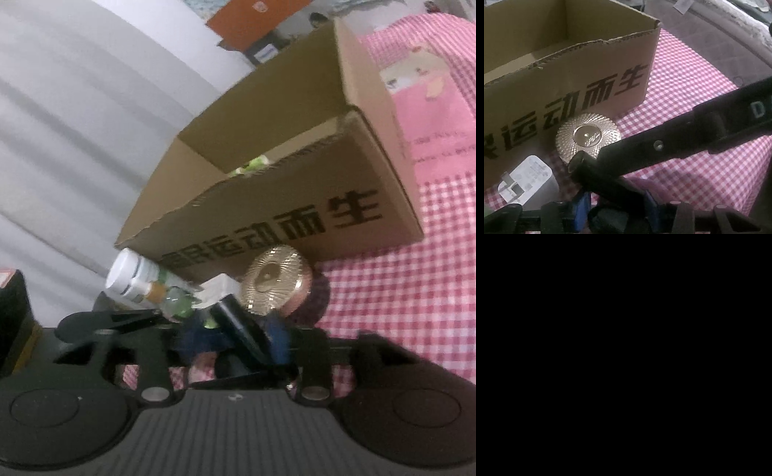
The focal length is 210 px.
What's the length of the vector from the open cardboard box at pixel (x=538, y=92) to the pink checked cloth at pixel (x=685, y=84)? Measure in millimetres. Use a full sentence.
The direct distance between the open cardboard box at pixel (x=538, y=92) and the pink checked cloth at pixel (x=685, y=84) works out to 225 millimeters.

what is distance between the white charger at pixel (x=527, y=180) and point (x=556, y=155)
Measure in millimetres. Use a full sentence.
The real-world distance between the white charger at pixel (x=527, y=180) and point (x=556, y=155) is approximately 69 millimeters.

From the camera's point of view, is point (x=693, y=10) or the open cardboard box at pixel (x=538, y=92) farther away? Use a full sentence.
Between the open cardboard box at pixel (x=538, y=92) and point (x=693, y=10), the object deeper in the scene is point (x=693, y=10).

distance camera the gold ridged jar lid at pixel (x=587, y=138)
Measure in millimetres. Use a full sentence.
From the lens, the gold ridged jar lid at pixel (x=587, y=138) is about 176 millimeters away.

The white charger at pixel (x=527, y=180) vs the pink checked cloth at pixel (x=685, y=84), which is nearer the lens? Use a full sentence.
Between the white charger at pixel (x=527, y=180) and the pink checked cloth at pixel (x=685, y=84), the one more in the foreground is the white charger.

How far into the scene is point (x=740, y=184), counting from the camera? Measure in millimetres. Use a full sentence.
Seen from the camera, point (x=740, y=184) lies at a depth of 207 millimeters.

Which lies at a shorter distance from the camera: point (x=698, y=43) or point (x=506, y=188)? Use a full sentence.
Of the two, point (x=698, y=43) and point (x=506, y=188), the one nearest the camera is point (x=506, y=188).

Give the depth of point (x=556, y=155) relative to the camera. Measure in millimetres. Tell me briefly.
In camera coordinates, point (x=556, y=155) has a depth of 210 millimeters.

